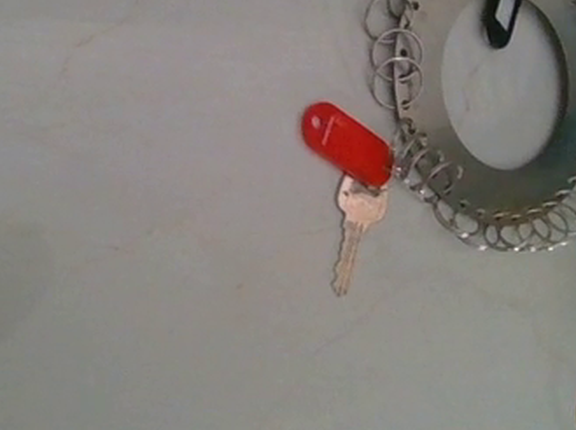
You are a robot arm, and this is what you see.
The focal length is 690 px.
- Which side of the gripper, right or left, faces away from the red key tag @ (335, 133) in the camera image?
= left
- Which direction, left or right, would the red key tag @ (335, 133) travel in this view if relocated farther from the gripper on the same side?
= right
